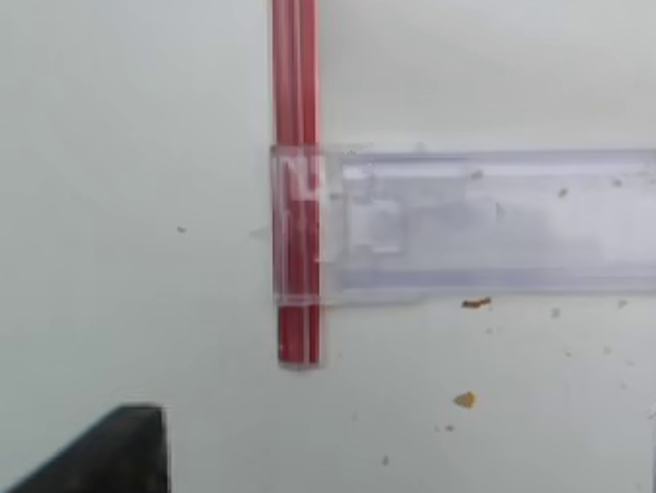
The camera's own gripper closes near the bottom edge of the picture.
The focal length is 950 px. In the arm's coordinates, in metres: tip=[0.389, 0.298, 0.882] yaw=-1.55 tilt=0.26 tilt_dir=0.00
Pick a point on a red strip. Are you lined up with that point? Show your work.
Red strip: at (302, 269)
Going straight down, the gripper lands at: (404, 307)
Offset right in the picture ≈ -0.025 m
Offset up in the picture ≈ 0.010 m
Picture right, in the arm's axes = (cos(yaw), sin(yaw)) = (cos(-1.55), sin(-1.55)) = (0.021, -1.000)
Picture up, in the arm's axes = (-sin(yaw), cos(yaw)) = (1.000, 0.021)
Move = offset right × picture right + offset up × picture up = -0.025 × (0.021, -1.000) + 0.010 × (1.000, 0.021) = (0.009, 0.025) m
Target = tip + move = (0.389, 0.298) + (0.009, 0.025) = (0.398, 0.323) m
Distance to move = √(0.009² + 0.025²) = 0.027 m
Lined up (within 0.02 m)? 0.027 ≥ 0.02, so no
